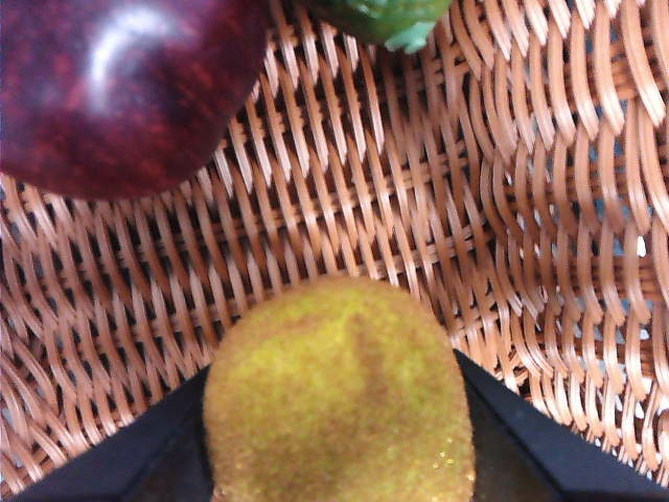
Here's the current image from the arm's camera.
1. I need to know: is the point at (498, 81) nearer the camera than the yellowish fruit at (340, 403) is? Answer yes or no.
no
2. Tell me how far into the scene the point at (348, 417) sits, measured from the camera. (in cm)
8.3cm
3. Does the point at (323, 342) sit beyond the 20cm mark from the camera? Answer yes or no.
no
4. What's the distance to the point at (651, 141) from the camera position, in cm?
8.5cm
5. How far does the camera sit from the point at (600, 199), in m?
0.098m
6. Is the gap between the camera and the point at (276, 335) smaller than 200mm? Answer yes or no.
yes
